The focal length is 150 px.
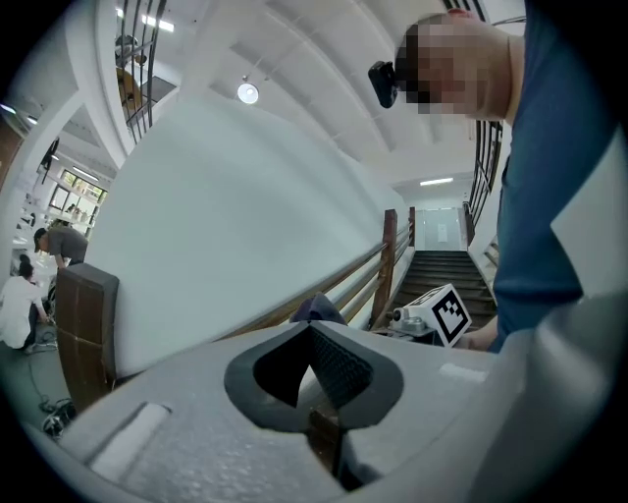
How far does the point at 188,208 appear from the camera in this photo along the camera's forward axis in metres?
0.405

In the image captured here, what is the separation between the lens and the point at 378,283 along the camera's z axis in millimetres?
1411

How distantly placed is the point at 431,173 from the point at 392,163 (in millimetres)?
1304

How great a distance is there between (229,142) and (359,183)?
114.7cm

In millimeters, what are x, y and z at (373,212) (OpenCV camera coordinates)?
(653, -412, 1509)

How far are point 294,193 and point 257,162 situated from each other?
0.790 ft

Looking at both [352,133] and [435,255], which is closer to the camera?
[435,255]

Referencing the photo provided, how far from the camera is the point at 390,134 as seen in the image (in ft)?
10.037

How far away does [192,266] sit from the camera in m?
0.422

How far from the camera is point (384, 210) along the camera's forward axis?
177.3 centimetres

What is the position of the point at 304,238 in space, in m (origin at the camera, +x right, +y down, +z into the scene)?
(-0.045, -0.068, 0.800)

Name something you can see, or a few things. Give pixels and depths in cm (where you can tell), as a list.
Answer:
- cloth [316, 308]
- handrail [356, 262]: 115.0 cm

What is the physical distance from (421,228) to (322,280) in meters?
4.955

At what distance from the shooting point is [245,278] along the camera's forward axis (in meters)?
0.564

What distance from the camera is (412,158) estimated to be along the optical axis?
343.9 cm

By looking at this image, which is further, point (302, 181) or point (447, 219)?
point (447, 219)

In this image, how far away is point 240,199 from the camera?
544 millimetres

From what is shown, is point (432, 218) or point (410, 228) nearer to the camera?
point (410, 228)
